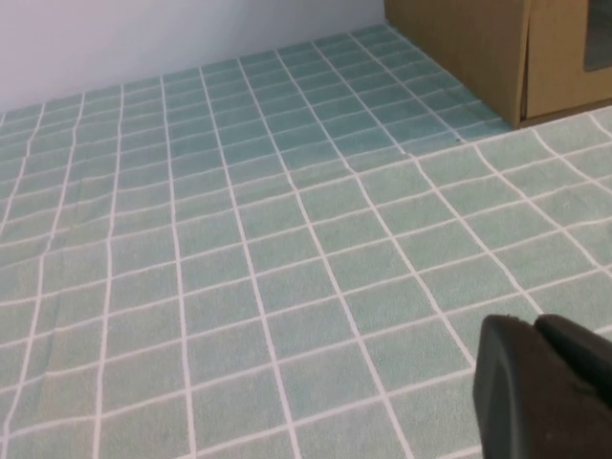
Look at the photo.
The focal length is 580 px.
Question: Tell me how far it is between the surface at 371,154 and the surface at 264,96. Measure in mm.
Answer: 179 millimetres

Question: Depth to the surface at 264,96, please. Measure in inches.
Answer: 23.5 inches

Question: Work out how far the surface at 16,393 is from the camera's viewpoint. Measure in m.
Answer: 0.321 metres

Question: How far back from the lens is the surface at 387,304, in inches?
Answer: 13.0 inches

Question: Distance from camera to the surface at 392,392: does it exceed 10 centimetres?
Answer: yes

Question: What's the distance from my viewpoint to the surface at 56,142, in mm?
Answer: 585 millimetres

